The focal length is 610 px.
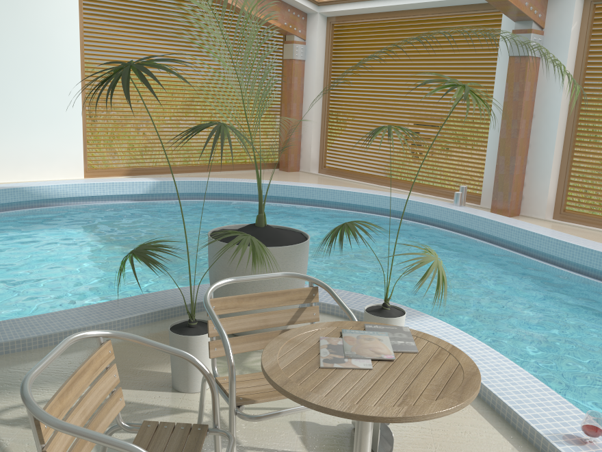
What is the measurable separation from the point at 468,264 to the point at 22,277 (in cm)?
470

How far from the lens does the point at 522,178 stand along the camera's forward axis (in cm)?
856

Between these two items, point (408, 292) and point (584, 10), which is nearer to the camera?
point (408, 292)

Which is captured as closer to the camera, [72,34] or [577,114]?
[577,114]

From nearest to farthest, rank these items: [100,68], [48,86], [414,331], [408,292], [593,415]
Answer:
1. [414,331]
2. [593,415]
3. [408,292]
4. [48,86]
5. [100,68]

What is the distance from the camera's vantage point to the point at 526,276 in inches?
259

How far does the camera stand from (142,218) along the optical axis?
8.48 m

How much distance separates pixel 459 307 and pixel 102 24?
778 cm

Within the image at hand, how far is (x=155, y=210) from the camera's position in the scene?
909 centimetres

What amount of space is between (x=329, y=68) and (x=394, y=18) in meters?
1.80

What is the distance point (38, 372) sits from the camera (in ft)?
5.78

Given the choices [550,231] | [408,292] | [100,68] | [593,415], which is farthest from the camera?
[100,68]

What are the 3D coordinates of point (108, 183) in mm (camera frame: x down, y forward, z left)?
(-646, 9374, 2961)

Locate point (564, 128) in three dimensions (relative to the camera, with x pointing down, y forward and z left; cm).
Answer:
(-133, 827, -360)

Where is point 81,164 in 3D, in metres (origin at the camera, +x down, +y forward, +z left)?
(-0.99, 9.86, 3.55)

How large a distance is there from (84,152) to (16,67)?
5.39 ft

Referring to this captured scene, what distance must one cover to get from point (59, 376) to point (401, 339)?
206 centimetres

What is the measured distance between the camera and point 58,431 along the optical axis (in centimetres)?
172

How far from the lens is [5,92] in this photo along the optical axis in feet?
29.4

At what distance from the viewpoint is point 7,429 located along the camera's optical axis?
2.75 meters

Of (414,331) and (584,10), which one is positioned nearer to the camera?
(414,331)

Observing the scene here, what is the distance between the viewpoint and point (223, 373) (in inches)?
134

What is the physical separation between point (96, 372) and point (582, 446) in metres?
2.11
